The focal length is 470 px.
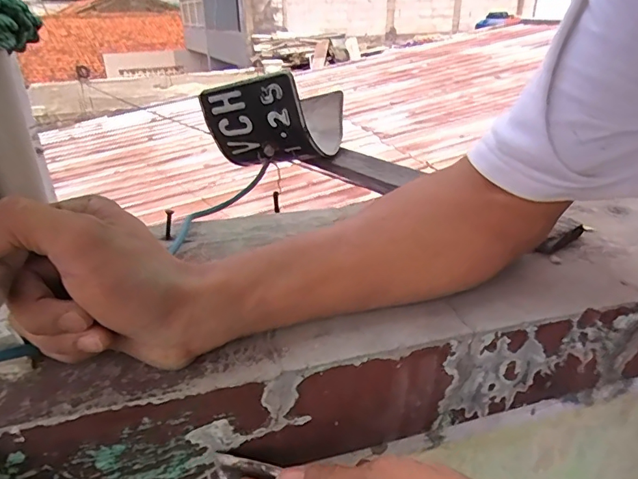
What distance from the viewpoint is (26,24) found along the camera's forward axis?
0.228 metres

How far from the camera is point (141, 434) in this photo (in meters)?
0.246

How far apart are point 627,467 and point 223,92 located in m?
0.575

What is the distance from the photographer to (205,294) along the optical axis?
9.51 inches

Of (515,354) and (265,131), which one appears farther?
(265,131)

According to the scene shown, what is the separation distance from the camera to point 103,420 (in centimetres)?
23.6

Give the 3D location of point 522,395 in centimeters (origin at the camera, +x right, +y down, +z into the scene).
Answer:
(14.2, 10.9, 32.6)

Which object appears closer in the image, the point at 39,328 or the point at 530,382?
the point at 39,328

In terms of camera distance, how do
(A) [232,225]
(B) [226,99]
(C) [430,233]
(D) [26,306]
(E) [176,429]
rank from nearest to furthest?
(D) [26,306] < (E) [176,429] < (C) [430,233] < (A) [232,225] < (B) [226,99]

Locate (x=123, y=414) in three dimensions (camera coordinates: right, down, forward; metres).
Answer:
(-0.099, 0.088, 0.237)

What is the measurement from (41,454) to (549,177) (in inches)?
12.89

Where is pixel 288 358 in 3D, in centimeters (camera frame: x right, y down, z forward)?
(-1.7, 6.8, 26.7)

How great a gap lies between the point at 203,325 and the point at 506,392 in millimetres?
212

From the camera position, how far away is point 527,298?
32.0 centimetres

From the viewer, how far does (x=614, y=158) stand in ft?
0.954

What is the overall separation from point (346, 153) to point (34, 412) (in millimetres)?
443

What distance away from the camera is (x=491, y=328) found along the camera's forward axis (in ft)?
0.956

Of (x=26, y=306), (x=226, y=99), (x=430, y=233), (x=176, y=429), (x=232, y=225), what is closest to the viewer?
(x=26, y=306)

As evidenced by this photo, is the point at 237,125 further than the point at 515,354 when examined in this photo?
Yes

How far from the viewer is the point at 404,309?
1.001 feet

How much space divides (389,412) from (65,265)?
0.669 feet

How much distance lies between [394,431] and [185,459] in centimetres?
13.1

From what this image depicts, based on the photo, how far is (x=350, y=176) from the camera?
1.796 ft
